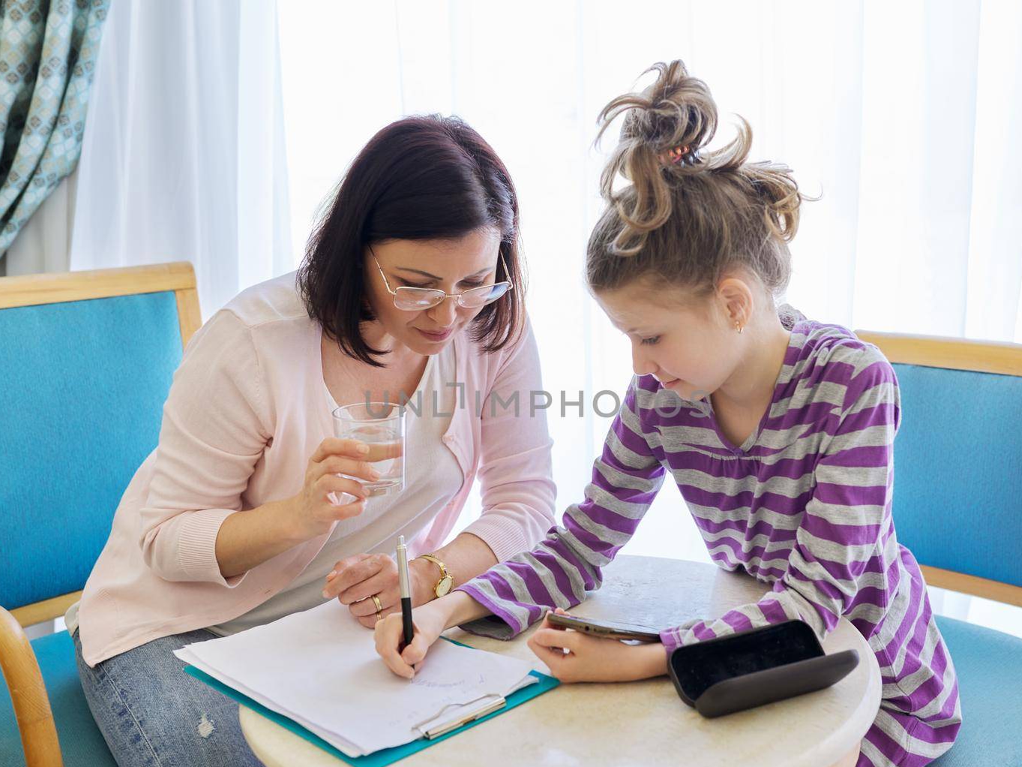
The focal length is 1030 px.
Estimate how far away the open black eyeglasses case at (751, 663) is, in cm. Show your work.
Edges: (677, 692), (853, 650)
Real size ≈ 18.7 cm
Size in pixels = √((853 - 677)² + (692 - 650)²) = 181 px
Depth = focal length · real size / size in pixels = 1030 · 18.7 / 181 = 106.4 cm
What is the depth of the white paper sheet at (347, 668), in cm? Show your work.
Edges: (176, 652), (534, 670)
Real size ≈ 39.1 cm
Size in pixels = √((534 - 176)² + (670 - 652)²) = 358 px
Depth = focal length · real size / size in pixels = 1030 · 39.1 / 358 = 112.5 cm
